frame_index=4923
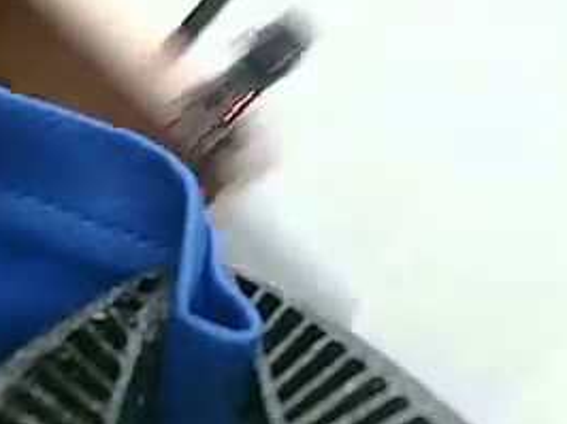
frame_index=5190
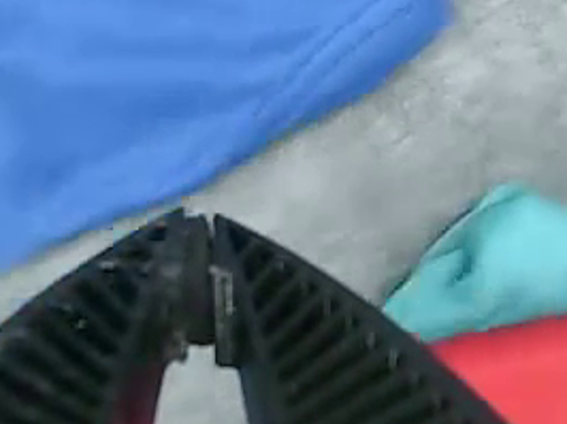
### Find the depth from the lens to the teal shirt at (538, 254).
0.26 meters

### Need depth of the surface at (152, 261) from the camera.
0.12 meters

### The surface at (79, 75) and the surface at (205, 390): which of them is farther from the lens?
the surface at (205, 390)

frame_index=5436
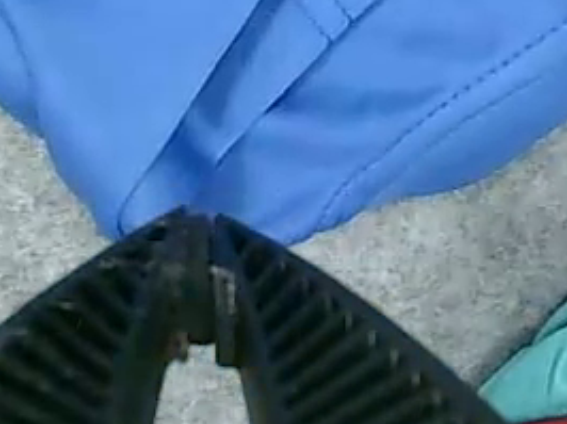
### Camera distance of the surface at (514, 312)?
0.26 meters

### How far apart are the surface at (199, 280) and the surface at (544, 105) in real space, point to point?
0.11 meters

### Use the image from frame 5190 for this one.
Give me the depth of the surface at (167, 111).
0.25 meters

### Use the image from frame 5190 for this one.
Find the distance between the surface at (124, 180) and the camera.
0.26 meters

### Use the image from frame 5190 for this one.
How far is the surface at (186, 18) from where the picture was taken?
0.24 meters

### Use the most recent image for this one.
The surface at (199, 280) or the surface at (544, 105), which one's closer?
the surface at (199, 280)

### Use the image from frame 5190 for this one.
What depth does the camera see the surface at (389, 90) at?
0.26 meters

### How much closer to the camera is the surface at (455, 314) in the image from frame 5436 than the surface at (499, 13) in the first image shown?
1.65 meters

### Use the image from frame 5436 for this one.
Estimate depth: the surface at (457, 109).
0.21 meters

